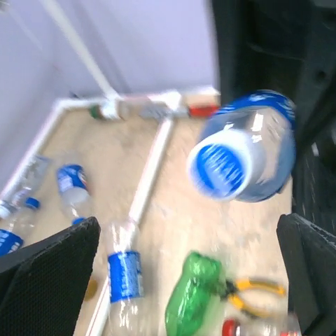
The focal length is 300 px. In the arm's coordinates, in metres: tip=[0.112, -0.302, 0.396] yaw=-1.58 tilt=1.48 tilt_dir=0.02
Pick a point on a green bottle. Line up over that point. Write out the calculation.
Green bottle: at (192, 297)
Going straight down, the gripper lands at: (272, 334)
Error right in the picture: about -0.111 m
Error up in the picture: about 0.048 m
Picture right, in the arm's axes = (cos(yaw), sin(yaw)) = (cos(-1.58), sin(-1.58)) = (-0.009, -1.000)
Picture up, in the arm's axes = (-sin(yaw), cos(yaw)) = (1.000, -0.009)
Move = error right * picture right + error up * picture up = -0.111 * (-0.009, -1.000) + 0.048 * (1.000, -0.009) = (0.049, 0.111) m
Target = tip + move = (0.112, -0.302) + (0.049, 0.111) = (0.161, -0.191) m
Length of the move = sqrt(0.049^2 + 0.111^2) = 0.121 m
Already lined up (within 0.02 m)? 0.121 >= 0.02, so no
